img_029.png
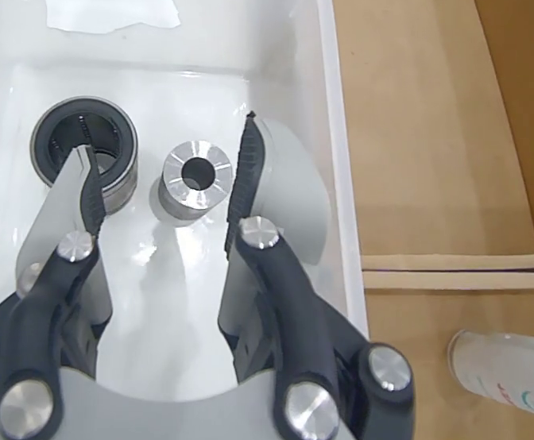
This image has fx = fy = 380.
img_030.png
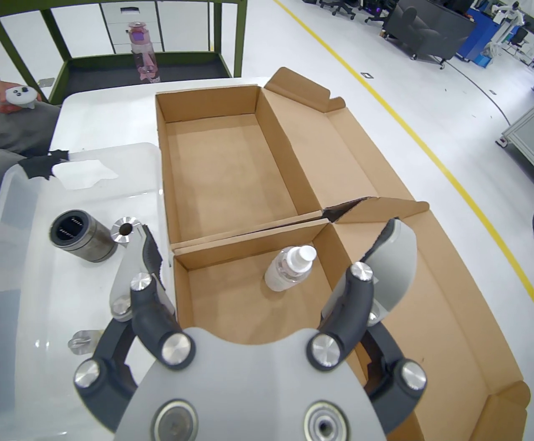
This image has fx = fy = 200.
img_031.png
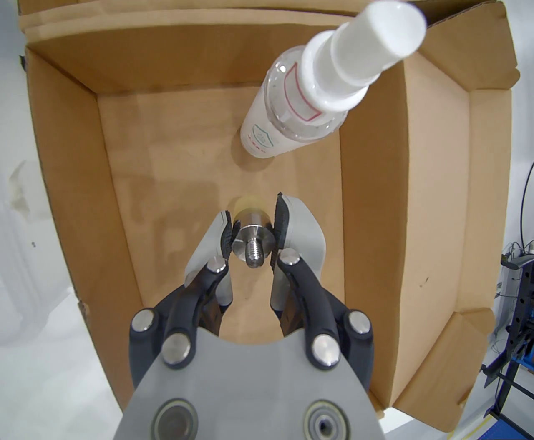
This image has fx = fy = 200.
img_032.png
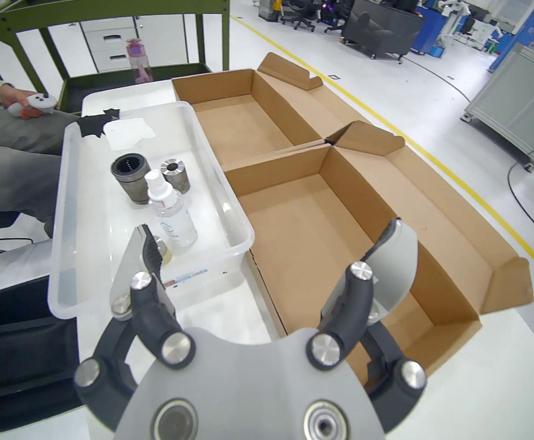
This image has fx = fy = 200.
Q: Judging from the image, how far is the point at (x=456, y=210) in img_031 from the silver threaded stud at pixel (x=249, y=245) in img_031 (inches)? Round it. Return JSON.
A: {"estimate_in": 10}
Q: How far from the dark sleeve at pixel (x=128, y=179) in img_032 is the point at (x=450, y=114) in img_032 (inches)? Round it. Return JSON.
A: {"estimate_in": 128}
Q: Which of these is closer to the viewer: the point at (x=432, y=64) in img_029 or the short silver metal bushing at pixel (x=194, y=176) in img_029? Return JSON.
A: {"estimate": "short silver metal bushing at pixel (x=194, y=176) in img_029"}
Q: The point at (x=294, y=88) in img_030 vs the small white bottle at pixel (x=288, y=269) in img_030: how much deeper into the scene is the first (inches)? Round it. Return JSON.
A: {"estimate_in": 10}
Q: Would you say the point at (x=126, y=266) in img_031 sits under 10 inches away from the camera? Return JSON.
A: {"estimate": true}
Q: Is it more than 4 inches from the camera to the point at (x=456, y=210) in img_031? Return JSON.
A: {"estimate": true}
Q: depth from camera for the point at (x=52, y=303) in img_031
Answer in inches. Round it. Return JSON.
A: {"estimate_in": 7}
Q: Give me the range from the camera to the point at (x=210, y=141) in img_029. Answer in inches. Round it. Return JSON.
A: {"estimate_in": 10}
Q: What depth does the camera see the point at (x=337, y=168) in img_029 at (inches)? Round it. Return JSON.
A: {"estimate_in": 7}
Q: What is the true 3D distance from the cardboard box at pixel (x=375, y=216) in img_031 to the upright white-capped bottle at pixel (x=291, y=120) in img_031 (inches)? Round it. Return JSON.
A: {"estimate_in": 5}
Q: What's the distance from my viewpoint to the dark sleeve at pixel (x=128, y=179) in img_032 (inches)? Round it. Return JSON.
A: {"estimate_in": 11}
